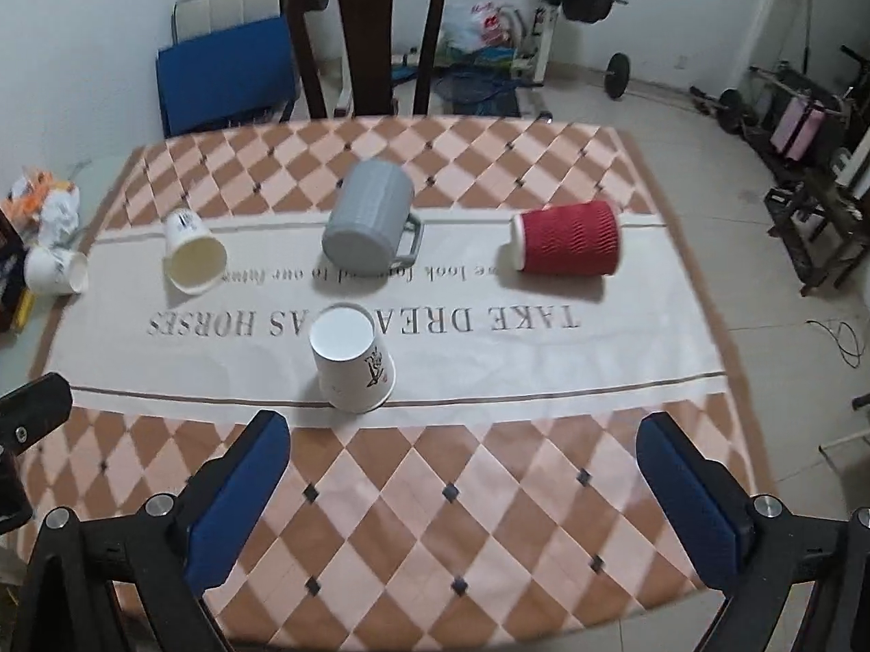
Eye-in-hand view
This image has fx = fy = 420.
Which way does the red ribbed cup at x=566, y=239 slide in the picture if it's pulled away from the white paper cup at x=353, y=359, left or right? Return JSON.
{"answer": "right"}
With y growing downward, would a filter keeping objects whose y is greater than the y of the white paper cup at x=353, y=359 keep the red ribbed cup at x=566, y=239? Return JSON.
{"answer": "no"}
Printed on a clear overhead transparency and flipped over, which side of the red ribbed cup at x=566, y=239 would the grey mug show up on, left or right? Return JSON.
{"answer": "right"}
